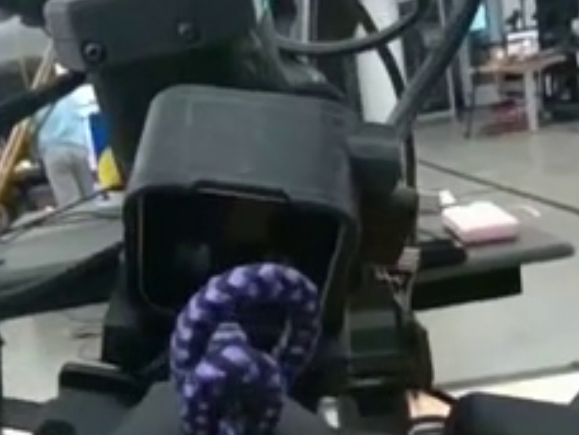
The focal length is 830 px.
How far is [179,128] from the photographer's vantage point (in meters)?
0.179

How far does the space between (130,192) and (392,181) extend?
56mm

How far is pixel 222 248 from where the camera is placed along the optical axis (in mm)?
178

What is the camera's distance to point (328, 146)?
7.14 inches

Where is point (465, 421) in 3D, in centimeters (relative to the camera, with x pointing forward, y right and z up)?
(18.9, 3.8, -4.5)

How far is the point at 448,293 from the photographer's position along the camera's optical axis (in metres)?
1.017

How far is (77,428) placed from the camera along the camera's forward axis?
6.88 inches

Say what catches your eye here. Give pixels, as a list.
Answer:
- purple cord [239,362]

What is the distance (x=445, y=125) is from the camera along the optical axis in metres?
5.727

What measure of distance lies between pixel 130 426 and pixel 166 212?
90 mm

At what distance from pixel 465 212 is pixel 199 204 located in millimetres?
1055

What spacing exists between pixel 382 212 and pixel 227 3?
76 millimetres

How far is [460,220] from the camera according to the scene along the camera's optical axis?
114.3 cm

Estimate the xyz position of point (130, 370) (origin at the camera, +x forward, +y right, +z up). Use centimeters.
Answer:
(19.1, -3.8, -3.6)

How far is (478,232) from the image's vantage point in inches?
42.91
